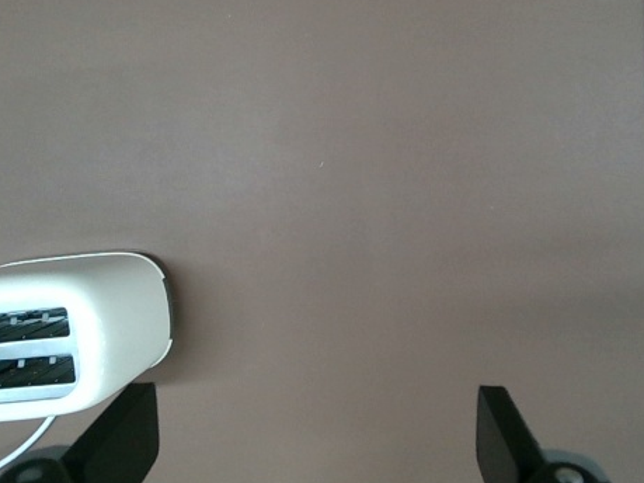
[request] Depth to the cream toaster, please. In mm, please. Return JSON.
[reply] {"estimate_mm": 533}
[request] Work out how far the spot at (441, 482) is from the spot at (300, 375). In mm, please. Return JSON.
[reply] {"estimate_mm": 205}
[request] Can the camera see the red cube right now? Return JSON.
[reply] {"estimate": false}
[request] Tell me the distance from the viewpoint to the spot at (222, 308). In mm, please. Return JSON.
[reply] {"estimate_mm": 645}
